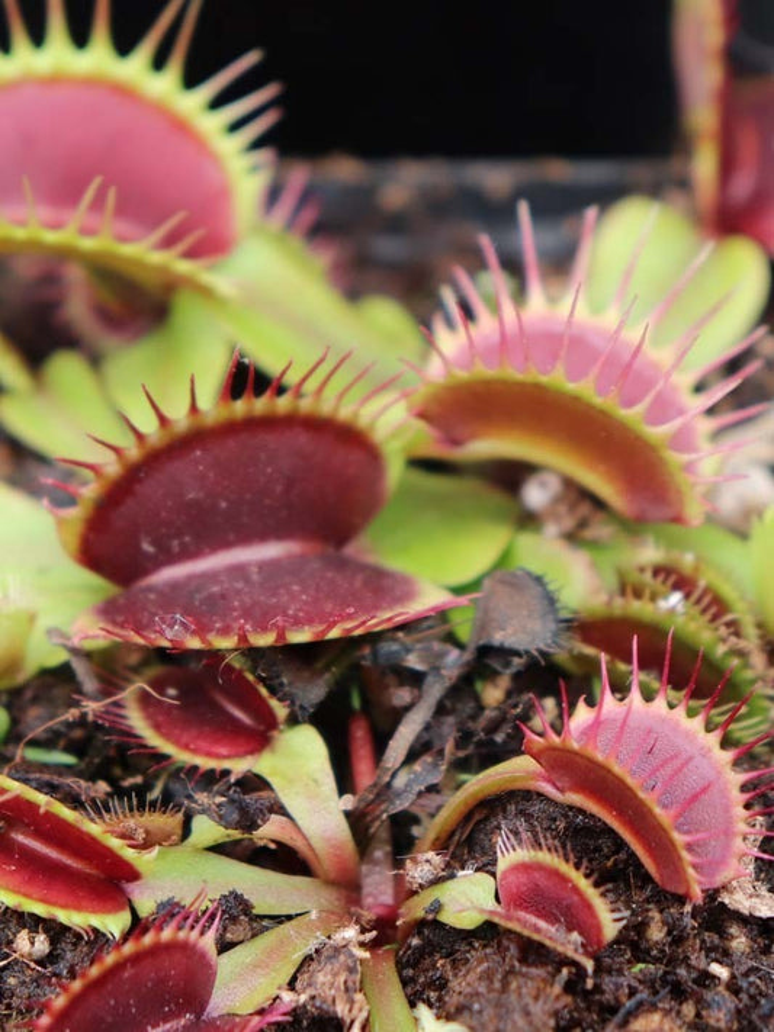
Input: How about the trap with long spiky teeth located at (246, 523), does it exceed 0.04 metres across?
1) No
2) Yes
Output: 1
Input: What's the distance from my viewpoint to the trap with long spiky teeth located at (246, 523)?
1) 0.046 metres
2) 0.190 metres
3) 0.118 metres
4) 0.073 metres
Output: 3
